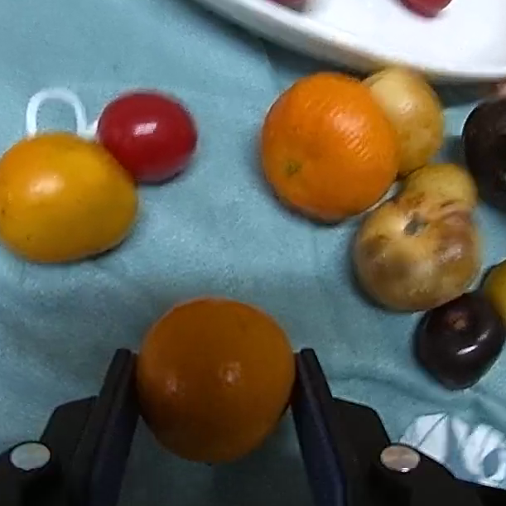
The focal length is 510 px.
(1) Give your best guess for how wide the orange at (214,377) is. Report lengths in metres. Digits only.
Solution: 0.034
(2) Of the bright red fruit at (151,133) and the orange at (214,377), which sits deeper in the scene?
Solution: bright red fruit
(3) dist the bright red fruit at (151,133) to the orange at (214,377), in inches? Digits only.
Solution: 3.0
